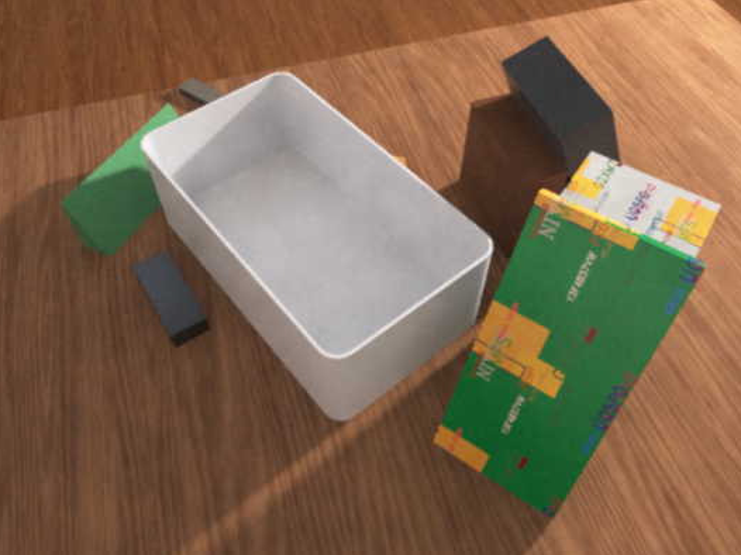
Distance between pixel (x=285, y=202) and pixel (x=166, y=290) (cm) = 15 cm
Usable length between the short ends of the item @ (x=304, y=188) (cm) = 28 cm
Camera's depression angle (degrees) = 54 degrees
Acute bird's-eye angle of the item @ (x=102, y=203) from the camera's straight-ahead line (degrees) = 27 degrees
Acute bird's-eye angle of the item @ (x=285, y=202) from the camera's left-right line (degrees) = 50 degrees
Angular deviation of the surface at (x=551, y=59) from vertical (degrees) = 66 degrees
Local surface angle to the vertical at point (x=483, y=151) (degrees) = 0 degrees
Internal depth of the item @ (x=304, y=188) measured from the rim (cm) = 10 cm
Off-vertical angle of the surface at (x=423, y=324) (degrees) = 0 degrees
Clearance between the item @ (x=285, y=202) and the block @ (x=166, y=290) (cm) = 2 cm
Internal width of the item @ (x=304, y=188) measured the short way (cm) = 15 cm
